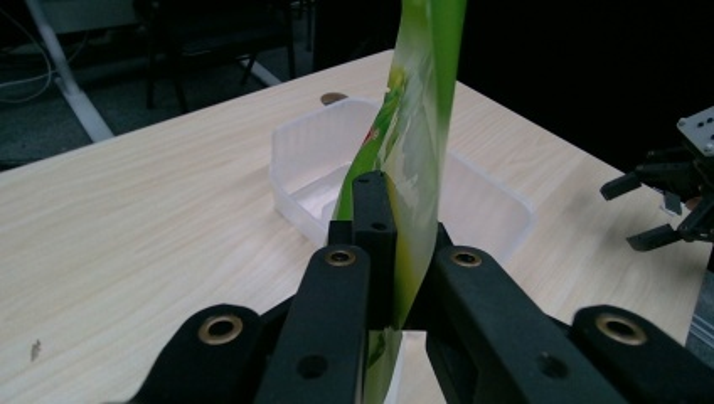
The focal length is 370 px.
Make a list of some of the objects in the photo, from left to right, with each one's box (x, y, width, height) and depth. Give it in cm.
- black chair: [133, 0, 163, 113], 109.4 cm
- clear plastic container: [269, 98, 265, 165], 42.1 cm

